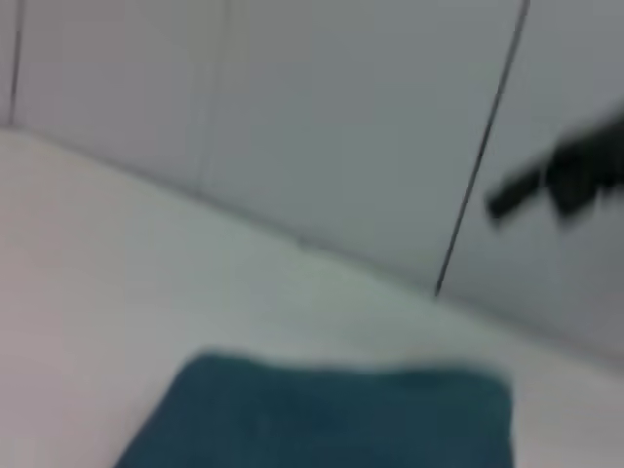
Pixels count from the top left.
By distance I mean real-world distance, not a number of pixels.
how far the spot at (386, 377) from the spot at (467, 108) roughly 13.1 in
closest to cam between the spot at (219, 320) and the spot at (35, 185)? the spot at (219, 320)
Who's farther from the camera here, the spot at (386, 377) or the spot at (543, 264)? the spot at (543, 264)
Give me the range from the camera to the spot at (75, 145). roughly 35.4 in
